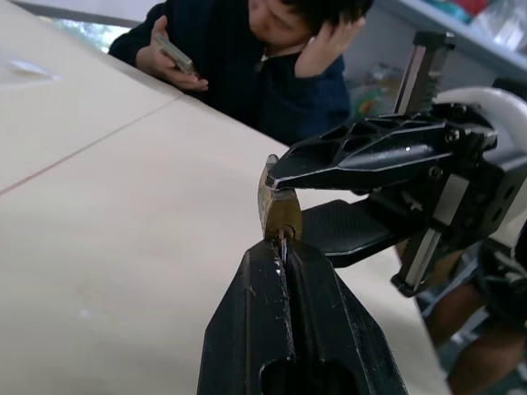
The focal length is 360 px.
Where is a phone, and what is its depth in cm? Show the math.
Pixel: (175, 54)
Opposite edges: (157, 36), (195, 74)
Span in pixels = √((195 - 157)² + (74 - 36)²) = 54 px
True span ≈ 8.2 cm
Depth = focal length · true span / span in pixels = 360 · 8.2 / 54 = 54.7 cm
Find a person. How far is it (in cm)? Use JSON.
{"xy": [273, 63], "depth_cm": 61.6}
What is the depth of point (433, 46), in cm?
12.3
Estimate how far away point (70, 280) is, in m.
0.211
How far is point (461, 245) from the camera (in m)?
0.135
